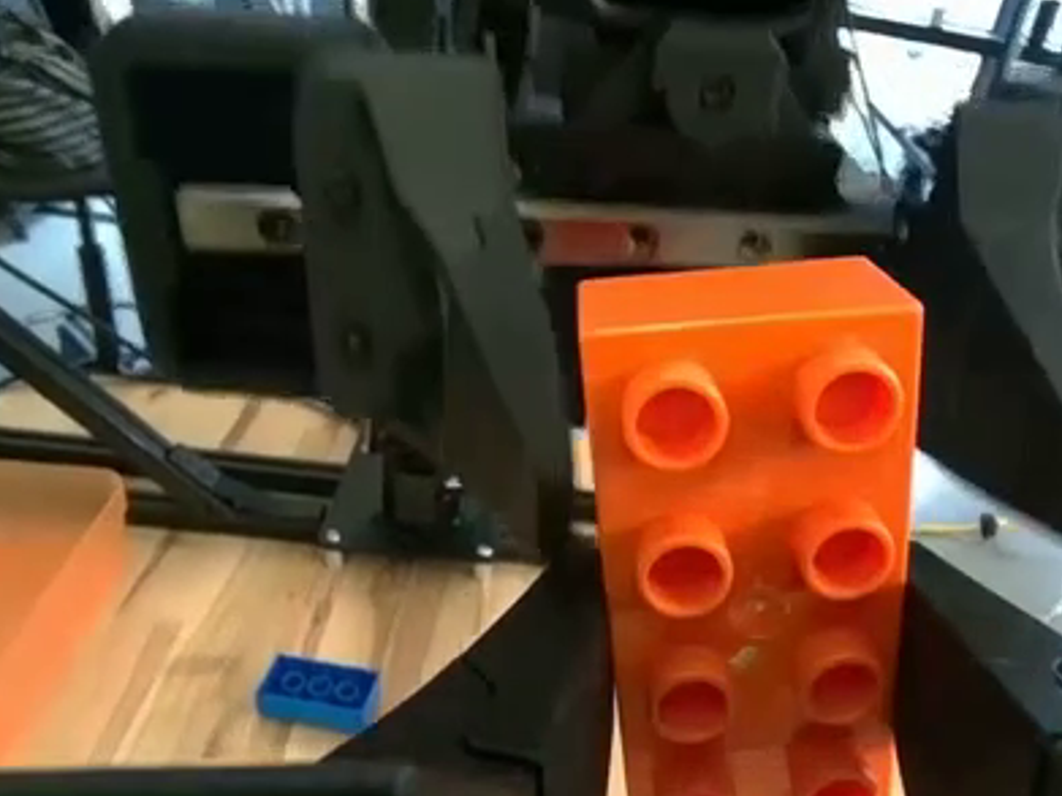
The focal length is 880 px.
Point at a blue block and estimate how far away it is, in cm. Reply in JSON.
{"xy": [316, 691], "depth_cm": 52.1}
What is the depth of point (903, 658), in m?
0.08
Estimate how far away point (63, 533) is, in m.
0.58
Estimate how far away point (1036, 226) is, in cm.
13.3
